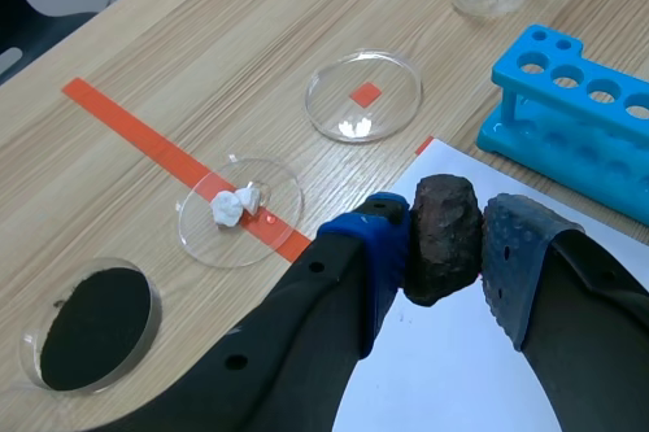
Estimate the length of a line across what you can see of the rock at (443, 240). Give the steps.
Real span ≈ 1.7 cm
Opposite edges: (410, 238), (480, 244)
Span in the image = sqrt((480 - 410)^2 + (244 - 238)^2) = 70 px
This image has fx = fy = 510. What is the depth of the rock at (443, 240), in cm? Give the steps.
Distance from the camera = focal length * real span / span in the image = 510 * 1.7 / 70 = 12.4 cm
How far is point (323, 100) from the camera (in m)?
0.408
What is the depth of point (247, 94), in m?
0.423
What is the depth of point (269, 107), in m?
0.413
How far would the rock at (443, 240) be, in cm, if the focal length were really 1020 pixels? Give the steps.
Distance from the camera = focal length * real span / span in the image = 1020 * 1.7 / 70 = 24.8 cm
